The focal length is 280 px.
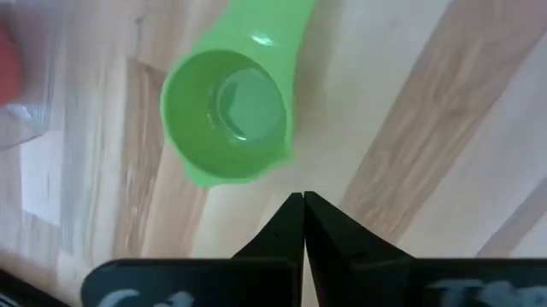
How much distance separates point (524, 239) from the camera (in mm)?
162

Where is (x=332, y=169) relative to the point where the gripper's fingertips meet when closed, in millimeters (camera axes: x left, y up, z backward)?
(-26, 11, -68)

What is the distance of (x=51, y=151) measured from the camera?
0.23 m

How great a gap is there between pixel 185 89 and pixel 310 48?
0.247 ft

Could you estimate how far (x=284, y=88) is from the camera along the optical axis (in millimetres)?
131

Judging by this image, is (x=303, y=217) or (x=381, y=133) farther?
(x=381, y=133)

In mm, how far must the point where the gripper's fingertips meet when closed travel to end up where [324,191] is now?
78

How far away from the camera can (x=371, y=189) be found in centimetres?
17.6

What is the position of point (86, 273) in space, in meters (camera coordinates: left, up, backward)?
(0.191, -0.118, -0.276)

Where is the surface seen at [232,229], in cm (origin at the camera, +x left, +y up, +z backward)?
(3.4, -5.7, -21.4)

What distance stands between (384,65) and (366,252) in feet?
0.40

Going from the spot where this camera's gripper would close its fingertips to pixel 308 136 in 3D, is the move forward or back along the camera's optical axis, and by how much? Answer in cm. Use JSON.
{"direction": "forward", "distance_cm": 6.5}

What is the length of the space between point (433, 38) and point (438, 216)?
0.341ft

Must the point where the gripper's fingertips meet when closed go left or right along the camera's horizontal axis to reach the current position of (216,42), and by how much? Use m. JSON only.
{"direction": "left", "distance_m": 0.039}

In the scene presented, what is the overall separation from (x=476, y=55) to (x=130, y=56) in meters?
0.21

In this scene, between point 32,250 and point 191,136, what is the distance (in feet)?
0.86

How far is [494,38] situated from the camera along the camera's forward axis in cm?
13.5

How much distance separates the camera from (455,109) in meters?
0.15

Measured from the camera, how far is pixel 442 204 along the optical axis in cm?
16.7

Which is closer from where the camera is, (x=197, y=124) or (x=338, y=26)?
(x=338, y=26)

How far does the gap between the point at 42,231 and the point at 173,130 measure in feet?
0.75

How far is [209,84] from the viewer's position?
172 millimetres

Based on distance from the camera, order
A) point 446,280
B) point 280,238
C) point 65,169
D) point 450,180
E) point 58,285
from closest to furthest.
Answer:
1. point 446,280
2. point 280,238
3. point 450,180
4. point 65,169
5. point 58,285

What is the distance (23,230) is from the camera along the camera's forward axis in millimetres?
279

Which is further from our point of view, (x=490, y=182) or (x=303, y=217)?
(x=490, y=182)

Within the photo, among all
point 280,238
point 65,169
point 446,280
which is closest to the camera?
point 446,280

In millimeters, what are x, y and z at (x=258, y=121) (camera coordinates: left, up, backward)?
(11, 22, -178)
